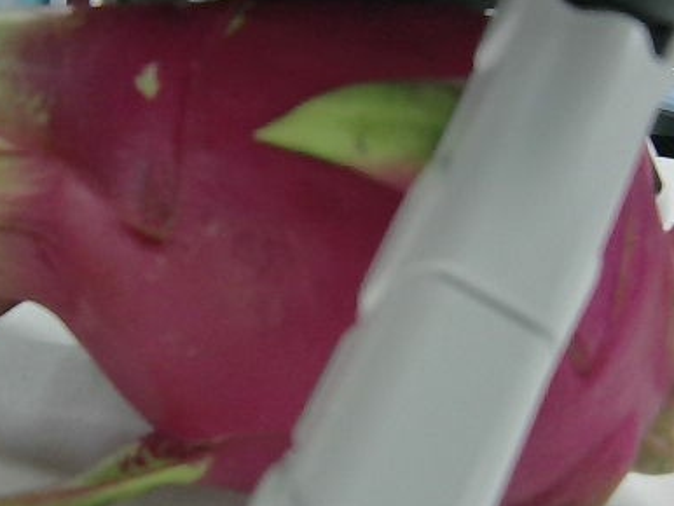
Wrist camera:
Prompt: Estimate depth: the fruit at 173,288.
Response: 4.4 in

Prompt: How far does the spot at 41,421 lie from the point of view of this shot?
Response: 6.9 in

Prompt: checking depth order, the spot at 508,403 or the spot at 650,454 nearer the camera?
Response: the spot at 508,403

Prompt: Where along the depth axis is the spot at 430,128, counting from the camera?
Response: 3.8 in

